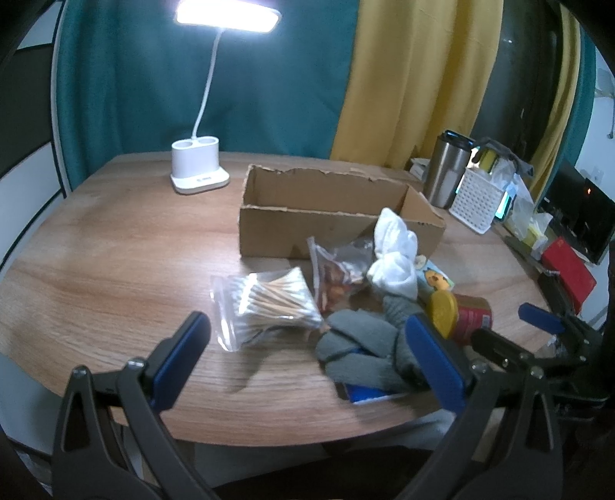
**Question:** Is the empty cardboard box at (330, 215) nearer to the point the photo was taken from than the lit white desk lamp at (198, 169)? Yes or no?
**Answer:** yes

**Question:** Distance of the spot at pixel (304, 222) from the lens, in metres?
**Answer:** Roughly 0.239 m from the viewpoint.

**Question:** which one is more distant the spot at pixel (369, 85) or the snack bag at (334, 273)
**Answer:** The spot at pixel (369, 85), by depth.

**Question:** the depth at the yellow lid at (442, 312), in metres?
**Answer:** Estimated at 0.190 m.

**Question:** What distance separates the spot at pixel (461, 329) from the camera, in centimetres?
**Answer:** Somewhere near 17.5 cm.

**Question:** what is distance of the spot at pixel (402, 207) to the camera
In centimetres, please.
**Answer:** About 37.6 cm.

